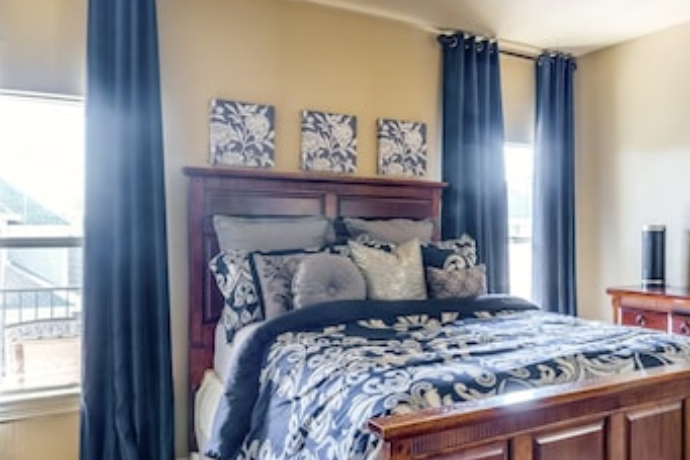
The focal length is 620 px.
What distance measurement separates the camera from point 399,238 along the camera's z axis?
11.9 feet

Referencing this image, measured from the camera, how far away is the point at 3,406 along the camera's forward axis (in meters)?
3.06

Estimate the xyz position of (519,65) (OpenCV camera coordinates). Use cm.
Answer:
(130, -121, 453)

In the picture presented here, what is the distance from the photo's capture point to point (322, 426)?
70.6 inches

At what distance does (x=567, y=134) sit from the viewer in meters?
4.53

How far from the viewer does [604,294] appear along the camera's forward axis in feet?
14.8

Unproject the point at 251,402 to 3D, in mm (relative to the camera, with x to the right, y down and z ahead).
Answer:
(-348, 665, 2404)

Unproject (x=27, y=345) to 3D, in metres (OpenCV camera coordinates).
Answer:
(-1.55, 0.58, 3.24)

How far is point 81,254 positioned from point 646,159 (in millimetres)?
3599

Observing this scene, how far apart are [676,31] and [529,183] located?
1.40 metres

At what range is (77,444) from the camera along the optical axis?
10.5 feet

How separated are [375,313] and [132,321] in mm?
1244

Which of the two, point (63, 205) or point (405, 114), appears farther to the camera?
point (405, 114)

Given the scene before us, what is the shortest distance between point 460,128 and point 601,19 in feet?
3.71

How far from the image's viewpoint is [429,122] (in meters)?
4.16

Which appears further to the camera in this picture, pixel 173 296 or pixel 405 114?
pixel 405 114

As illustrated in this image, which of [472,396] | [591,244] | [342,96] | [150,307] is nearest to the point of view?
[472,396]

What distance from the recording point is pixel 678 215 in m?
3.92

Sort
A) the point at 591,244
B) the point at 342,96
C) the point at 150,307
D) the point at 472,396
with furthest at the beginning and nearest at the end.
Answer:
the point at 591,244 → the point at 342,96 → the point at 150,307 → the point at 472,396

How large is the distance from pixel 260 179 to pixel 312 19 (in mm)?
1052

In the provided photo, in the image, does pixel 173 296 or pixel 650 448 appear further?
pixel 173 296

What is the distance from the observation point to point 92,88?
3.18 meters

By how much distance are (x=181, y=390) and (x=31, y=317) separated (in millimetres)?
808
